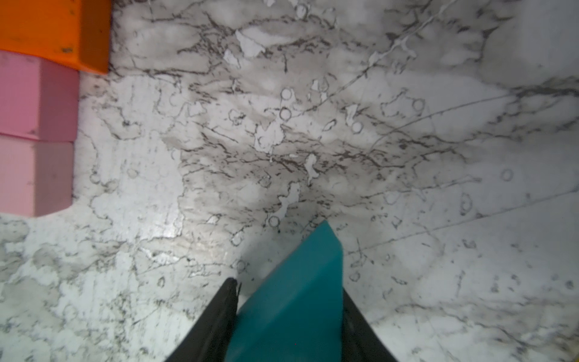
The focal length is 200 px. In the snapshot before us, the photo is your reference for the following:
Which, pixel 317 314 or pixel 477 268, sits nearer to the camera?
pixel 317 314

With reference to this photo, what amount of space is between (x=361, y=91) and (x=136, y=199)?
11.3 centimetres

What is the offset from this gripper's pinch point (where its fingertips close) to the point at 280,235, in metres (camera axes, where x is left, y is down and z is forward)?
(0.002, -0.024, 0.002)

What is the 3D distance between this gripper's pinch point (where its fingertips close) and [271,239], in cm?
2.4

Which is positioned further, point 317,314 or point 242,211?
point 242,211

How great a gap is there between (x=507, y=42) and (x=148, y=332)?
0.692 feet

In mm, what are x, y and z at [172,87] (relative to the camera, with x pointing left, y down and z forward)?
(49, -37, 90)

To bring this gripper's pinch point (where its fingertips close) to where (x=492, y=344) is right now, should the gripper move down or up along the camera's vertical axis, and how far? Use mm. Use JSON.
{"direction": "down", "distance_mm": 29}

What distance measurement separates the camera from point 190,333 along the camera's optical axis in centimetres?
6.4

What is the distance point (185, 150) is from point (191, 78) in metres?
0.029

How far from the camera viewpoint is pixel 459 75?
89 millimetres

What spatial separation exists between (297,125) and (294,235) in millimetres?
48

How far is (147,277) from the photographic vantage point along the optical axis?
0.100m

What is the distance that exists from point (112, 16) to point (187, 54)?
1.36 inches

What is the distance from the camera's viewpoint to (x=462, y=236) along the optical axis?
97 mm

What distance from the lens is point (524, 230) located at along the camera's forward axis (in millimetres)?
97

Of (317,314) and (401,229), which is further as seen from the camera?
(401,229)

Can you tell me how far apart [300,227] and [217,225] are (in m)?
0.040

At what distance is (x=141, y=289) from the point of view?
101 millimetres

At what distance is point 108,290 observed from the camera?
0.332 ft

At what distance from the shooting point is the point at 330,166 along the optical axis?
0.094 meters

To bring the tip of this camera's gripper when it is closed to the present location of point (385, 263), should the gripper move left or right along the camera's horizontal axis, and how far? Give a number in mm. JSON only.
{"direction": "right", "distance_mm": 49}

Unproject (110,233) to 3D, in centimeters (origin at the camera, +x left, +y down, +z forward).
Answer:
(8.3, 2.5, 9.8)

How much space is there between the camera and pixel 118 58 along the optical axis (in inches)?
3.48

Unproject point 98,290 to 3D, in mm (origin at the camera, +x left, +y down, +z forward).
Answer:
(92, 53, 101)
